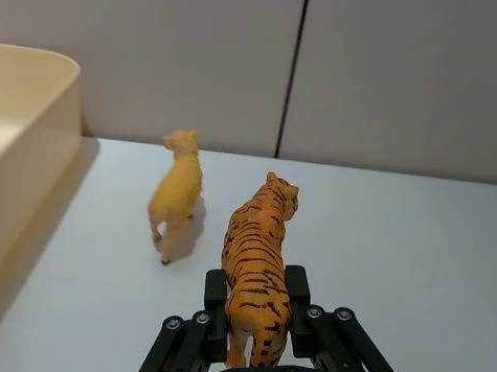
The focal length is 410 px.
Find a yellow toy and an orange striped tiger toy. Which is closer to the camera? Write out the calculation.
Yellow toy: at (176, 191), depth ≈ 27.0 cm
Orange striped tiger toy: at (257, 252), depth ≈ 16.8 cm
Comparison: 16.8 < 27.0
Closer to the camera: orange striped tiger toy
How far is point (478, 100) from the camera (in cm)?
38.5
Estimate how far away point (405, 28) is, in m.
0.345
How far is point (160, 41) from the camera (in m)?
0.361
